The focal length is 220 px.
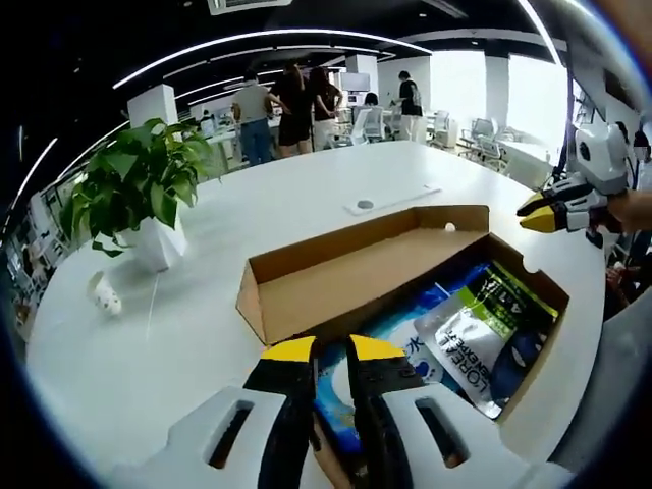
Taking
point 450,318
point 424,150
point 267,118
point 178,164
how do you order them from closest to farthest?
point 450,318 < point 178,164 < point 424,150 < point 267,118

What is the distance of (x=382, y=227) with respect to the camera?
0.35 meters

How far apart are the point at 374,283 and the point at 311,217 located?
28.1cm

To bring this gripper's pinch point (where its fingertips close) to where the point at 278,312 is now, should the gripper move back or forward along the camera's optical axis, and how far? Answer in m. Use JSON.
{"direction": "forward", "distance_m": 0.077}

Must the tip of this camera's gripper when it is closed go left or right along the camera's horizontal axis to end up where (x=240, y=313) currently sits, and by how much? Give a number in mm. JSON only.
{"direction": "left", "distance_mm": 65}

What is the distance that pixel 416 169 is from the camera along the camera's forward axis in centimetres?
68.2

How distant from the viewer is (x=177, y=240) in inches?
14.94

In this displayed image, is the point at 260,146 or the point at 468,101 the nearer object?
the point at 260,146

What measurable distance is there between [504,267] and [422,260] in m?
0.12

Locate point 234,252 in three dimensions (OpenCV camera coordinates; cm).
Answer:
(-19.4, 1.8, 39.1)

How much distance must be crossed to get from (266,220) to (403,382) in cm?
46.4

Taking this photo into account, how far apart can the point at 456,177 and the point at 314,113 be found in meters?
2.43

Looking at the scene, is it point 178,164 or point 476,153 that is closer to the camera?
point 178,164

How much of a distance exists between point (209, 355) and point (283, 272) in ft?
0.53

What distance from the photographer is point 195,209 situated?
1.919 ft

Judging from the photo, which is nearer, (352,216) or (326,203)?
(352,216)

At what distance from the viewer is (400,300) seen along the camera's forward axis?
0.20 metres

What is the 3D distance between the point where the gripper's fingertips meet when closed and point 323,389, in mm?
91

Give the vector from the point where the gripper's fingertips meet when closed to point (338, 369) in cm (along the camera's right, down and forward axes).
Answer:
(0.7, 6.6, 5.1)

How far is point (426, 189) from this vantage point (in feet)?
1.79

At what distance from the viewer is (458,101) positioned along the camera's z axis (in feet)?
11.99

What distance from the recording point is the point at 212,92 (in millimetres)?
4288

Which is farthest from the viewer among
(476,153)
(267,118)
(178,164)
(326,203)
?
(476,153)

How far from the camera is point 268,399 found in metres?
0.05

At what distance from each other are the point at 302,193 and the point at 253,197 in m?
0.15

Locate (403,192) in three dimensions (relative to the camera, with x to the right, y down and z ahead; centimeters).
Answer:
(18.5, -13.5, 54.0)

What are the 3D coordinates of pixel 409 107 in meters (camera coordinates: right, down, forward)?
(1.208, -2.178, 2.821)
